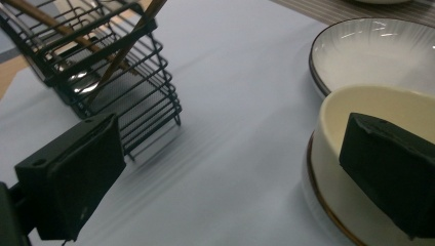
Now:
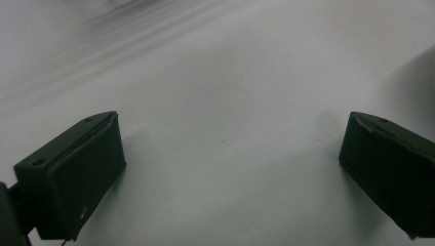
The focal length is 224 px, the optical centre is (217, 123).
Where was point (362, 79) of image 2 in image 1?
[279, 194]
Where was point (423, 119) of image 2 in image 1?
[312, 215]
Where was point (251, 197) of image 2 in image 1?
out of view
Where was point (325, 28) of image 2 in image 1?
[256, 163]
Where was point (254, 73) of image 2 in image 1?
[219, 200]
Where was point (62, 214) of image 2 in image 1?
on the gripper
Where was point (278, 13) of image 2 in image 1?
[229, 157]
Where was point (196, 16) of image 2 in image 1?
[183, 166]
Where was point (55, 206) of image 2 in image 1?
on the gripper
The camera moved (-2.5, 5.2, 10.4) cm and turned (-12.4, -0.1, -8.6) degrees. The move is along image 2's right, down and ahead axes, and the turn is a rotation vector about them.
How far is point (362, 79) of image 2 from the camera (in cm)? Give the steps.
In image 1: (279, 194)
Lens distortion: small
With the camera's turn undone = (279, 194) rotated by (12.4, 0.1, 8.6) degrees = (269, 151)
Parallax in x = 269 - 362 = -93 px
Pixels from centre = 269 - 217 = 52 px
Depth = (focal length * move right - pixels from centre * move ahead) / parallax = (224 * (-2.5) - 52 * 10.4) / (-93) = (-560 - 540.8) / (-93) = -1100.8 / (-93) = 11.8 cm
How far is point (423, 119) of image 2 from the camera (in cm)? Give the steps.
In image 1: (312, 215)
Lens distortion: small
With the camera's turn undone = (312, 215) rotated by (12.4, 0.1, 8.6) degrees = (296, 174)
Parallax in x = 296 - 423 = -127 px
Pixels from centre = 296 - 217 = 79 px
Depth = (focal length * move right - pixels from centre * move ahead) / parallax = (224 * (-2.5) - 79 * 10.4) / (-127) = (-560 - 821.6) / (-127) = -1381.6 / (-127) = 10.9 cm
